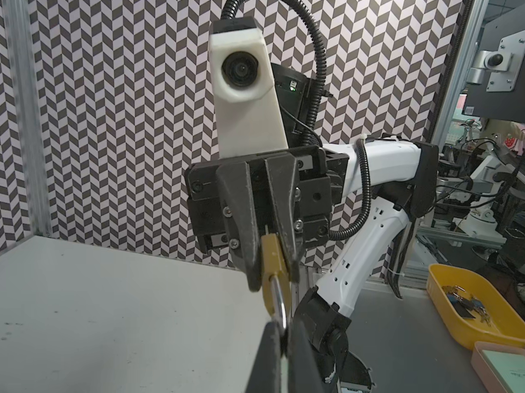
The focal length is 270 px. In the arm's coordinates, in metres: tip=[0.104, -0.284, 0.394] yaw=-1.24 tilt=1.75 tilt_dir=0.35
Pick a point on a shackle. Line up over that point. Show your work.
Shackle: pixel (278, 306)
Where the gripper would land: below the picture
Offset right in the picture ≈ 0.000 m
Offset up in the picture ≈ 0.010 m
Picture right, in the arm's axes = (cos(yaw), sin(yaw)) = (cos(-1.24), sin(-1.24)) = (0.325, -0.946)
Picture up, in the arm's axes = (-sin(yaw), cos(yaw)) = (0.946, 0.325)
Move = offset right × picture right + offset up × picture up = 0.000 × (0.325, -0.946) + 0.010 × (0.946, 0.325) = (0.009, 0.003) m
Goal = tip + move = (0.104, -0.284) + (0.009, 0.003) = (0.113, -0.281) m
Length of the move = √(0.009² + 0.003²) = 0.009 m
Already lined up (within 0.02 m)? 0.009 < 0.02, so yes
